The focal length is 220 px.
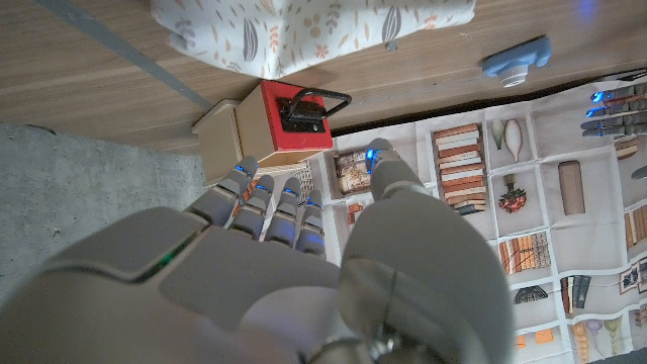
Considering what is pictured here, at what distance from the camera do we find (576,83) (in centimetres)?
67.2

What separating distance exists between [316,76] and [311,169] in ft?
1.32

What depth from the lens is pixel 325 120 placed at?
0.37m

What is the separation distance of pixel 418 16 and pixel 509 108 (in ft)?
2.56

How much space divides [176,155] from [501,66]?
2.530ft

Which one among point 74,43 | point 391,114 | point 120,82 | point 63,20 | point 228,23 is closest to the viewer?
point 228,23

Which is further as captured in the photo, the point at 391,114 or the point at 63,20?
the point at 391,114

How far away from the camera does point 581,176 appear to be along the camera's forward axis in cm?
71.9

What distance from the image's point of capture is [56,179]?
33.2 cm

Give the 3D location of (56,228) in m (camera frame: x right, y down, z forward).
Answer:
(-0.378, 0.054, 0.322)

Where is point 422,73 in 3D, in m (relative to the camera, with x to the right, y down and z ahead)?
(0.178, -0.183, 0.388)

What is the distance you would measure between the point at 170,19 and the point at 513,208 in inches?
36.84

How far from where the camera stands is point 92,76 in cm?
22.6

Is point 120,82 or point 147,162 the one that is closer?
point 120,82

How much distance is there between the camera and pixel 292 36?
6.01 inches

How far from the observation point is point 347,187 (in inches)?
27.91

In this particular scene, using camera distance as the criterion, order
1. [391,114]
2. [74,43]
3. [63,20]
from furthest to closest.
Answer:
1. [391,114]
2. [74,43]
3. [63,20]

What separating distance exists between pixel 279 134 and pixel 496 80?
53.9 centimetres

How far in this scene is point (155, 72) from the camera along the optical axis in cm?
23.9

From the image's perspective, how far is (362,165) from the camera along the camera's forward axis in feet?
2.33

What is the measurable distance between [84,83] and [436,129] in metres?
0.77

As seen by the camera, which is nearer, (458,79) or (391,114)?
(458,79)

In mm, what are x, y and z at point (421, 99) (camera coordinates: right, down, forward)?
(252, -200, 553)
